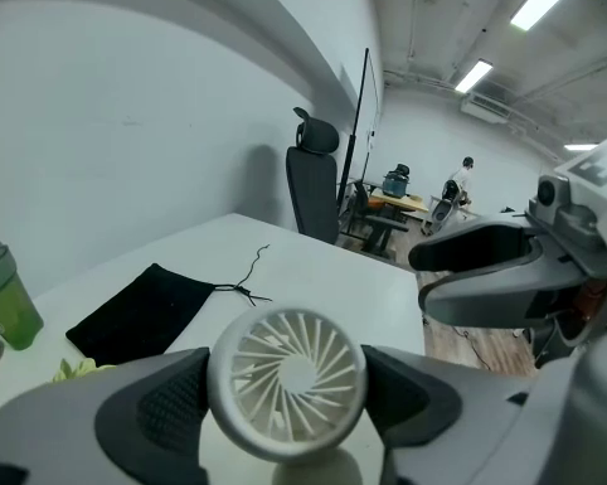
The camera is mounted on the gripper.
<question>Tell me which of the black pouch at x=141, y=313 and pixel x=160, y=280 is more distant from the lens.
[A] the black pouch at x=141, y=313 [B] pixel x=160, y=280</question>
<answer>B</answer>
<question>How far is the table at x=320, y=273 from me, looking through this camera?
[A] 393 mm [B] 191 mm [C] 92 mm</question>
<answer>A</answer>
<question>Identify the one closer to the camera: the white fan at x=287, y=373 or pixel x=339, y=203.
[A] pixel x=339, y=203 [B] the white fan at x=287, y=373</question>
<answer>B</answer>
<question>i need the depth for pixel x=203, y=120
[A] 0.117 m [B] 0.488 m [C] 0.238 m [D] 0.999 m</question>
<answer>B</answer>
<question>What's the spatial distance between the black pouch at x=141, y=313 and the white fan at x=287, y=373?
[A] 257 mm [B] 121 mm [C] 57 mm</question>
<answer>A</answer>
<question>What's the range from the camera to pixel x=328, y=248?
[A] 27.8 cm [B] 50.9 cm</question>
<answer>B</answer>
